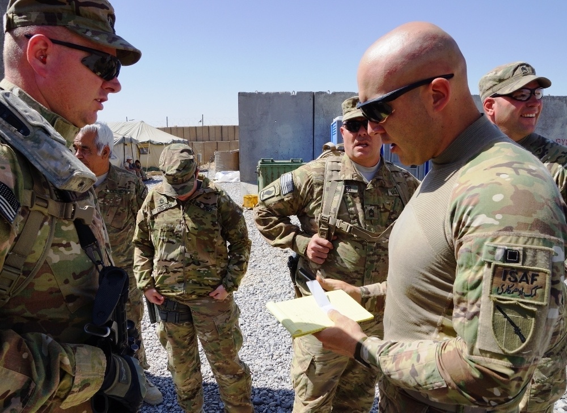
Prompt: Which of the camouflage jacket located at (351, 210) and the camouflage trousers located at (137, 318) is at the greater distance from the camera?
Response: camouflage trousers

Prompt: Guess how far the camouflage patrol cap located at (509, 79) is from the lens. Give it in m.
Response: 1.67

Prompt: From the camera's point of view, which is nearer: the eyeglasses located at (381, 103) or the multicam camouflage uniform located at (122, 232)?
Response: eyeglasses

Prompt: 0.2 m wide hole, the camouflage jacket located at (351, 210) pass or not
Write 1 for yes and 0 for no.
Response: 0

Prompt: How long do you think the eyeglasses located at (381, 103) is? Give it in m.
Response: 0.19

